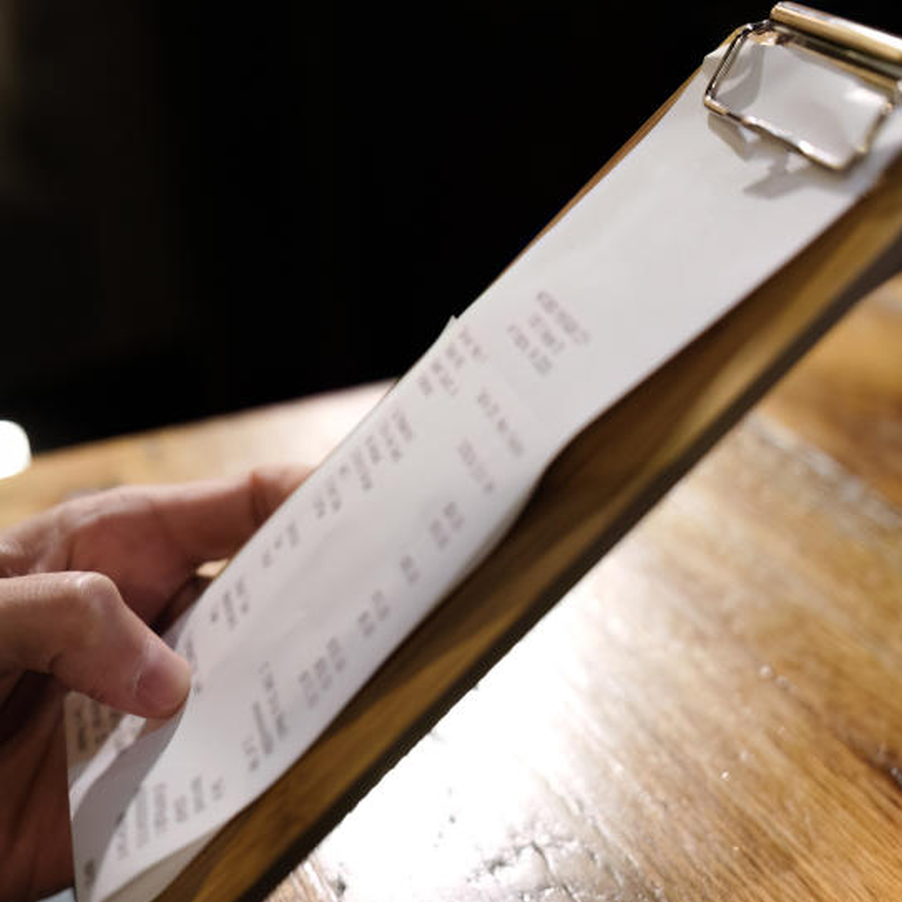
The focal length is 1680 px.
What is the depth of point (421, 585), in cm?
32.0
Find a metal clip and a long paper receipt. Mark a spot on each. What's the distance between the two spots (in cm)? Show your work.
Metal clip: at (846, 55), depth ≈ 32.2 cm
Long paper receipt: at (446, 479), depth ≈ 33.1 cm
Offset across the image ≈ 11.1 cm
Depth offset = 33.1 − 32.2 = 0.9 cm
Total distance = √(offset across the image² + depth offset²) = √(11.1² + 0.9²) = 11.1 cm
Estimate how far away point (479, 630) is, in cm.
31.9
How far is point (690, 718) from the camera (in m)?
0.41
